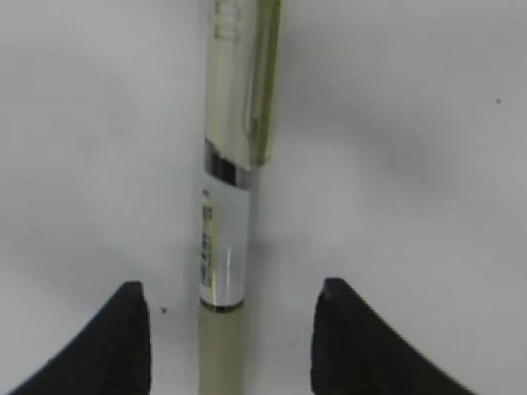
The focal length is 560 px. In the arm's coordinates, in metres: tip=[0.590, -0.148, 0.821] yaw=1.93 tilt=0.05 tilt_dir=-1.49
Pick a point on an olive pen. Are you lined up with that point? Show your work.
Olive pen: pixel (231, 224)
Spot straight below the gripper: (229, 257)
Offset right in the image: about 0.000 m
Offset up in the image: about 0.009 m
Image right, in the arm's axes = (cos(yaw), sin(yaw)) = (cos(1.93), sin(1.93)) = (-0.352, 0.936)
Image up, in the arm's axes = (-sin(yaw), cos(yaw)) = (-0.936, -0.352)
Move = offset right * image right + offset up * image up = 0.000 * (-0.352, 0.936) + 0.009 * (-0.936, -0.352) = (-0.008, -0.003) m
New position = tip + move = (0.590, -0.148) + (-0.008, -0.003) = (0.582, -0.151) m
Length of the move = sqrt((-0.008)^2 + (-0.003)^2) = 0.009 m
Lined up (within 0.02 m)? 0.009 < 0.02, so yes
